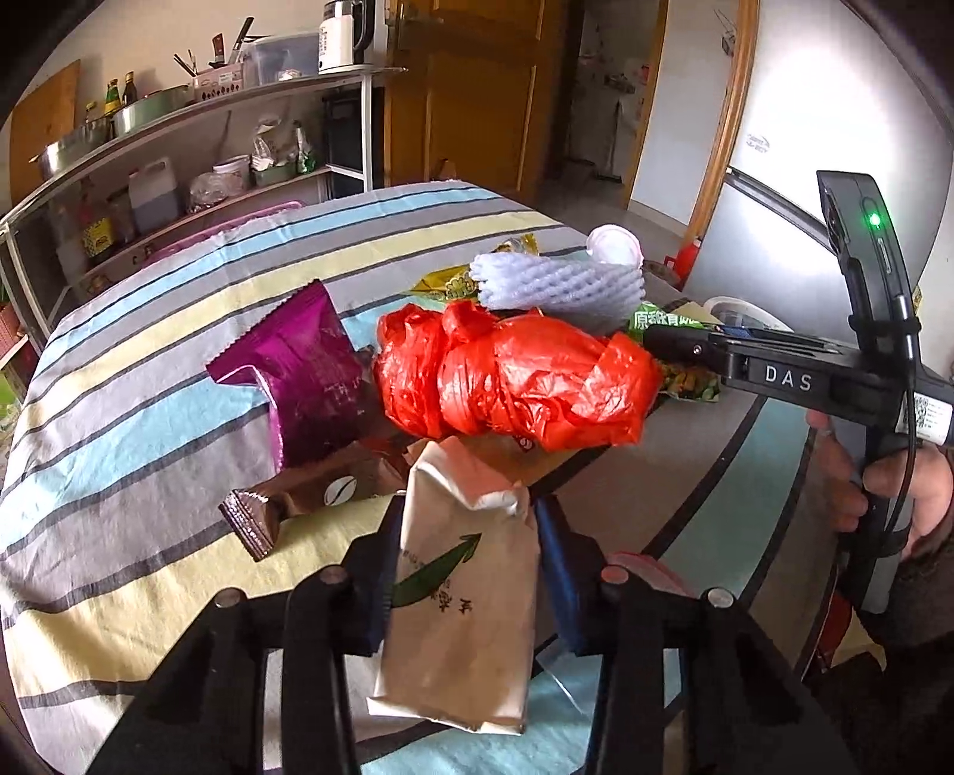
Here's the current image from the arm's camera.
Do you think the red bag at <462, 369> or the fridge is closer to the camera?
The closer one is the red bag.

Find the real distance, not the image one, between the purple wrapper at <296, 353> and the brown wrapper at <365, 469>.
Somewhere around 53 mm.

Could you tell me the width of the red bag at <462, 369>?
Maybe 41 mm.

